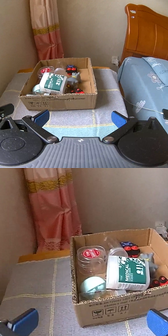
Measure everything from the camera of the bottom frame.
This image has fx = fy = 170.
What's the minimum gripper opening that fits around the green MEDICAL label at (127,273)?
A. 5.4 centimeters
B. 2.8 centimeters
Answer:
A. 5.4 centimeters
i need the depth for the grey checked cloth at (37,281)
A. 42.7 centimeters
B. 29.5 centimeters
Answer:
A. 42.7 centimeters
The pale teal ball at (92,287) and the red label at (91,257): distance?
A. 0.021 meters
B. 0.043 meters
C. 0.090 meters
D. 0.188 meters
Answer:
C. 0.090 meters
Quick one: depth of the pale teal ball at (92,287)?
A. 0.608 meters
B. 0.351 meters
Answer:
B. 0.351 meters
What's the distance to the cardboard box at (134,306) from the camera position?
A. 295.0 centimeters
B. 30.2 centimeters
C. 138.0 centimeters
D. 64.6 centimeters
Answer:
B. 30.2 centimeters
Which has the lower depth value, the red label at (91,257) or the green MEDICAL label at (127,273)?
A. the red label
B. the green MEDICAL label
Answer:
B. the green MEDICAL label
